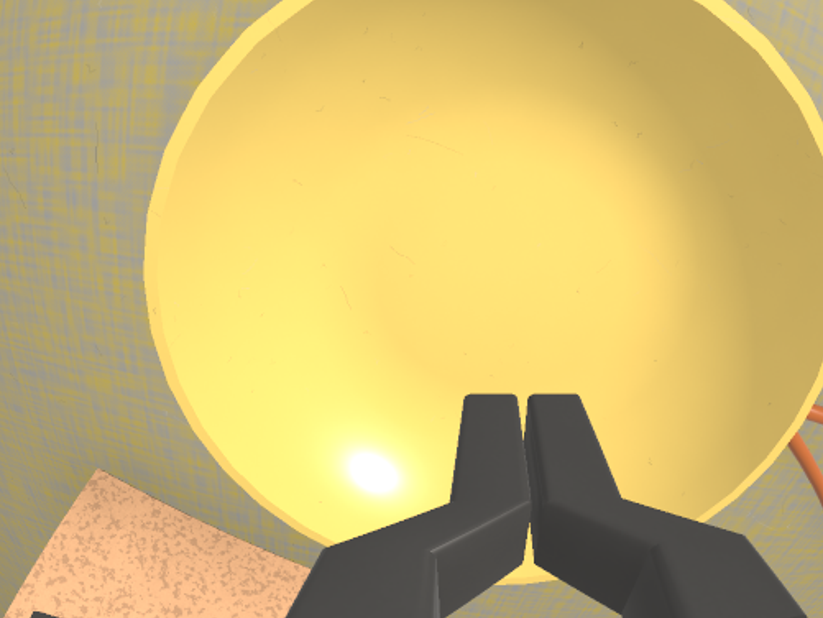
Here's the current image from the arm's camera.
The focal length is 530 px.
Prompt: In gripper-forward terms, how far away is the bowl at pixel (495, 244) from the tips (centimeters)? Number only.
Response: 3.9

Prompt: In gripper-forward terms, how far away is the spot at pixel (74, 454) from the tips (centimeters)? Number only.
Response: 4.2

